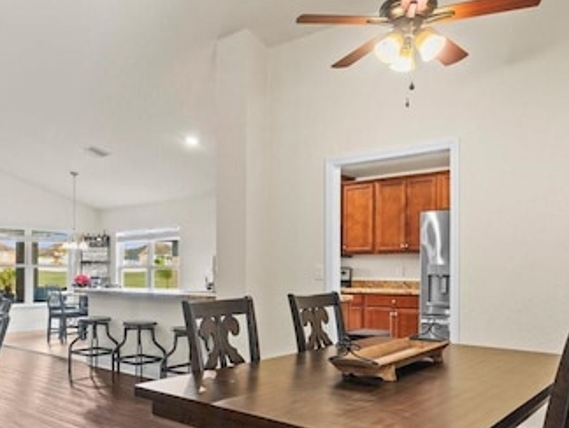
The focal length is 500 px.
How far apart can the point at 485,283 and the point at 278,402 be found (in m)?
2.51

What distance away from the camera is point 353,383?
5.82 ft

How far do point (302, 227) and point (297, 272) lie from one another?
390 mm

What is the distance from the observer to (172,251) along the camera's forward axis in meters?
9.40

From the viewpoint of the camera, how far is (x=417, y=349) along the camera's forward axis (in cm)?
207

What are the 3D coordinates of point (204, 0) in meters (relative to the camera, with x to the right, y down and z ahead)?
(-0.66, -1.63, 4.09)

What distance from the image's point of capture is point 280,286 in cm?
435

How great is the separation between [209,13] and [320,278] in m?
2.32

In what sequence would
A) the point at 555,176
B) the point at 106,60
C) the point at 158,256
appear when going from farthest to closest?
the point at 158,256 > the point at 106,60 > the point at 555,176

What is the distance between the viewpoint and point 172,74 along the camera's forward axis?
5.09 meters

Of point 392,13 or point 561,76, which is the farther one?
point 561,76

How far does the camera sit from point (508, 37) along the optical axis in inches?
145

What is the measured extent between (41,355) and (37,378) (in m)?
1.62

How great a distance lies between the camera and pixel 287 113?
4524mm

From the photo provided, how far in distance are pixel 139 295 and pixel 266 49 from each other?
274 cm

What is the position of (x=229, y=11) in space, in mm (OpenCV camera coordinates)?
(-482, -1574, 4193)

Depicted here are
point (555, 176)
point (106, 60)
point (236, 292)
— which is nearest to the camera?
point (555, 176)

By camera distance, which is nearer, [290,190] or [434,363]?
[434,363]

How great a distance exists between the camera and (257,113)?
452 cm

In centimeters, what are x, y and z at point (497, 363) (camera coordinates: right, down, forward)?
(92, 68, 229)

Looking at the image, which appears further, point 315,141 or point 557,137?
point 315,141

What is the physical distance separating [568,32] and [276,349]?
2968mm

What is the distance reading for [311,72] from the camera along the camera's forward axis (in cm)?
443
